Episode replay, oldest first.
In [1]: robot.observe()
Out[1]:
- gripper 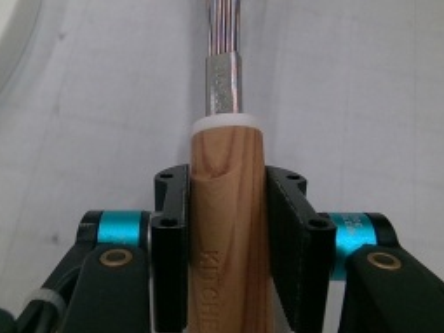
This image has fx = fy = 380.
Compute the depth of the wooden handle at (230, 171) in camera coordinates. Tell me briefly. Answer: Roughly 8.7 centimetres from the viewpoint.
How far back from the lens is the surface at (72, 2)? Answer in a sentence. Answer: I'd estimate 13.0 centimetres.
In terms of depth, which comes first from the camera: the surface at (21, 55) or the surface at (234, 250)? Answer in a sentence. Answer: The surface at (234, 250) is closer.
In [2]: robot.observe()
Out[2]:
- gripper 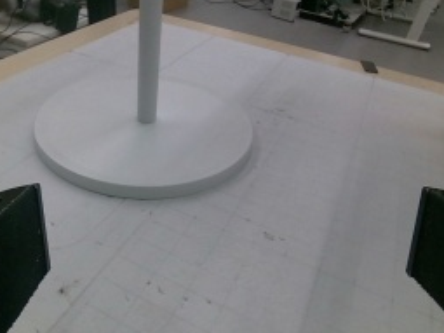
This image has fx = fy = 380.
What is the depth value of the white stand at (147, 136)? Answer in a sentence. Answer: I'd say 34.7 centimetres.
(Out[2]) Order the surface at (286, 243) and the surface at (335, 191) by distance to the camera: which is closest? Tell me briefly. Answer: The surface at (286, 243).
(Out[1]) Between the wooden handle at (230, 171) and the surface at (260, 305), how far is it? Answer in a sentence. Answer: That's roughly 3.0 centimetres.
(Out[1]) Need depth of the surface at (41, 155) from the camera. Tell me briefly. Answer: 11.1 centimetres or so.
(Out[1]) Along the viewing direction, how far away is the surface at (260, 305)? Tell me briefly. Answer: Approximately 8.0 centimetres.
